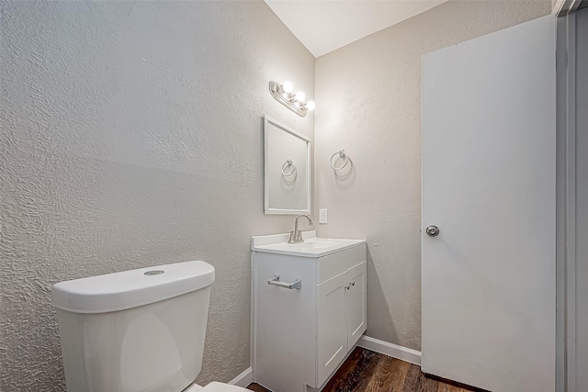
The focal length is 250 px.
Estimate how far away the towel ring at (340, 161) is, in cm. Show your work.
Edge pixels: (330, 167), (347, 154)
Actual span ≈ 15.8 cm
Apparent span = √((347 - 330)² + (167 - 154)²) = 21 px
Distance = focal length × actual span / apparent span = 250 × 15.8 / 21 = 188.1 cm
